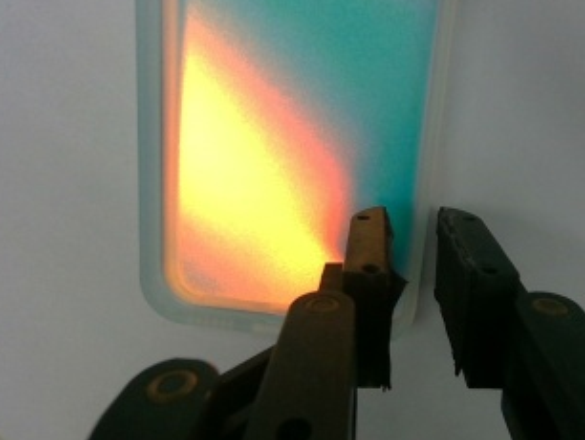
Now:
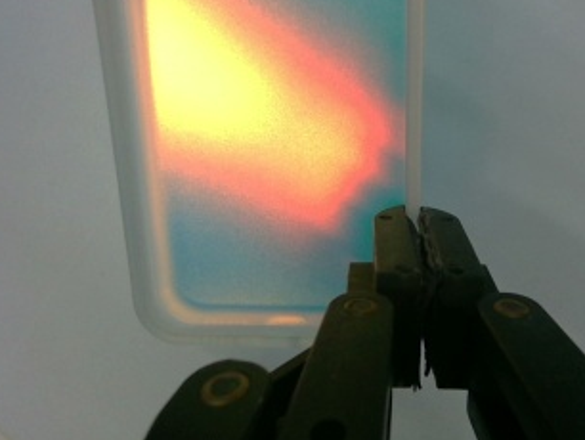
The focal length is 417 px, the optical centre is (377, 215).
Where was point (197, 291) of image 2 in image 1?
[127, 196]
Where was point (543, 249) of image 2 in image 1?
out of view
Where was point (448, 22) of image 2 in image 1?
out of view
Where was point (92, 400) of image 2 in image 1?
out of view
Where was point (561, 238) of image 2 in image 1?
out of view
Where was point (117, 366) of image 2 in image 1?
[20, 278]
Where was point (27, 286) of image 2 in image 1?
out of view
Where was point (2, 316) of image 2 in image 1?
out of view
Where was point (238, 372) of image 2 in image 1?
on the gripper
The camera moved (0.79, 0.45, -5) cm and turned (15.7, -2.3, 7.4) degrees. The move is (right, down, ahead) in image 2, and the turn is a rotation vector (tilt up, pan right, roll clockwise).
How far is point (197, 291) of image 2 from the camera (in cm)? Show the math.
In image 1: (127, 196)
Lens distortion: small
Corrected for the turn = (127, 196) rotated by (-15.7, 2.3, -7.4) degrees = (148, 343)
Parallax in y = 343 - 291 = 52 px
Pixels from centre = 343 - 215 = 128 px
Depth = (focal length * move down - pixels from centre * move ahead) / parallax = (417 * 0.45 - 128 * (-5)) / 52 = (187.65 - (-640)) / 52 = 827.65 / 52 = 15.9 cm
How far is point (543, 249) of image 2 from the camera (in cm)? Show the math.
In image 1: out of view, so can't triangulate
Estimated depth: about 15.3 cm
